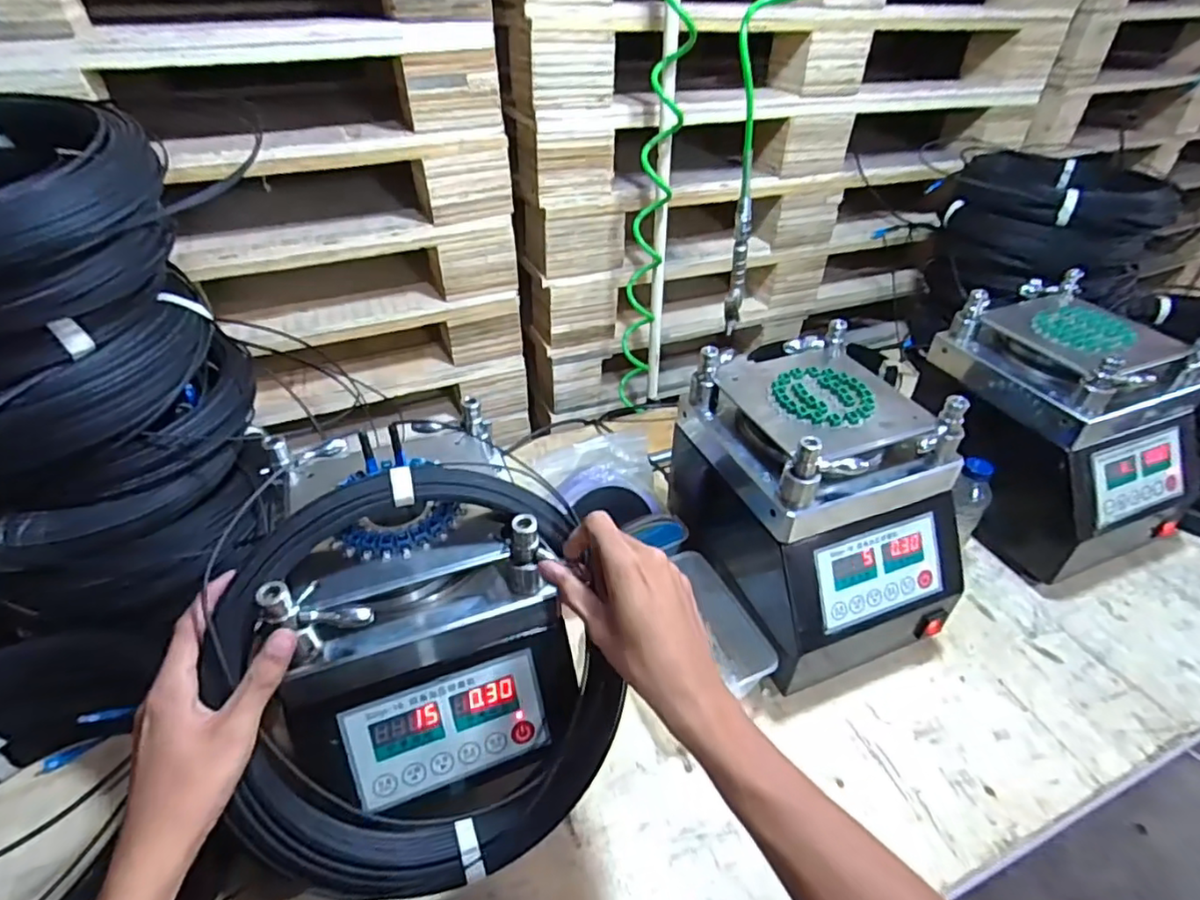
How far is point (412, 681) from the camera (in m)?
0.43
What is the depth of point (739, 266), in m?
0.82
